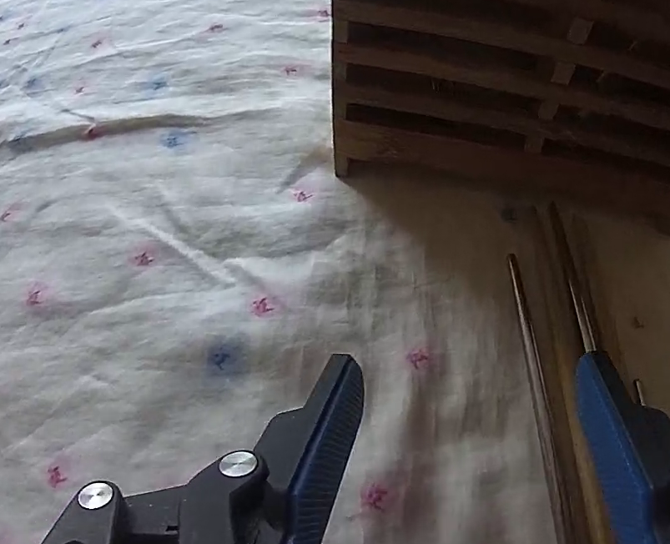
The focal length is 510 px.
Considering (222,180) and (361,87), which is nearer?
(361,87)

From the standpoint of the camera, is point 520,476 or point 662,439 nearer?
point 662,439

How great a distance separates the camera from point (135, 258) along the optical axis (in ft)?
0.558

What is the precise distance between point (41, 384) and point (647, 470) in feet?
0.544

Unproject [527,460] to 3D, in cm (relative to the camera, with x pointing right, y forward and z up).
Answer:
(5.2, 13.2, -5.5)

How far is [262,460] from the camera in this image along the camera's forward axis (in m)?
0.084

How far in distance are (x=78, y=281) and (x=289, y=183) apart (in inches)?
3.37

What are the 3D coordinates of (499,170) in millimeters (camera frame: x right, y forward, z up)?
(57, 171, 36)

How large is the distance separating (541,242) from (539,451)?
75 mm

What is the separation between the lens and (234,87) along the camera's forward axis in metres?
0.217

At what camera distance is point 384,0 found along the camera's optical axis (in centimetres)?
12.8

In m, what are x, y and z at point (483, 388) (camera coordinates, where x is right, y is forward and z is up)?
(0.043, 0.145, -0.035)

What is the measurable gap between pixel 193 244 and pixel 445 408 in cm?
9.8

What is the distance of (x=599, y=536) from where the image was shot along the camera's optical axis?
117mm

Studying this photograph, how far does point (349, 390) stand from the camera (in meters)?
0.111

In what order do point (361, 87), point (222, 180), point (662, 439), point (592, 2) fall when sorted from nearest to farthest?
point (662, 439)
point (592, 2)
point (361, 87)
point (222, 180)

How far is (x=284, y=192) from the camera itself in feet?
0.605

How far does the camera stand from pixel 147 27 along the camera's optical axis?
24.6cm

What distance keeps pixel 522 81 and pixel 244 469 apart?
0.413ft

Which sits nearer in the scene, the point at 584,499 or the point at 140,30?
the point at 584,499

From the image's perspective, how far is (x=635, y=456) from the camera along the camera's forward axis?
72 millimetres

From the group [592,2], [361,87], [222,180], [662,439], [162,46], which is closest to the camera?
[662,439]

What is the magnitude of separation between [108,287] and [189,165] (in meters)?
0.057
